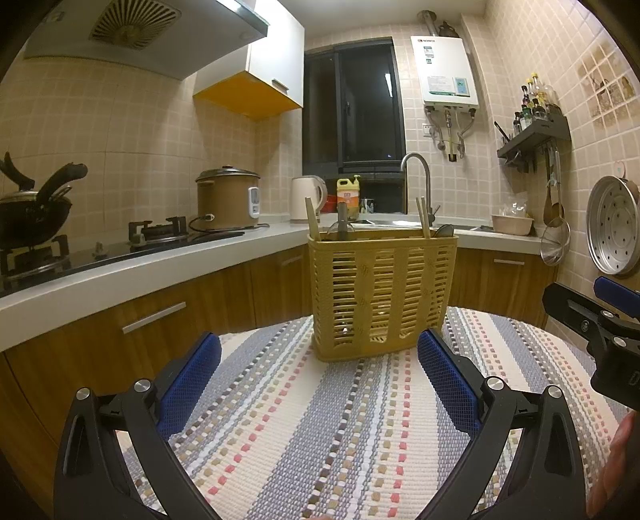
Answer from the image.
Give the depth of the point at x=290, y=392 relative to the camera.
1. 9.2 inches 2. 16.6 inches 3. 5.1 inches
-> 1
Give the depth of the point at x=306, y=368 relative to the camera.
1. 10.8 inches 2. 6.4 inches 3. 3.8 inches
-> 1
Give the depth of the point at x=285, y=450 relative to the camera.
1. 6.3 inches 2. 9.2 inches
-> 1
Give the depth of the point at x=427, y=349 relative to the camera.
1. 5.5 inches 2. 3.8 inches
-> 2
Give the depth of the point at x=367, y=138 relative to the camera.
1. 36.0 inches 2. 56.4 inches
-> 2
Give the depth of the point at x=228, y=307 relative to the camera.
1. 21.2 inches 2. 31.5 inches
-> 1
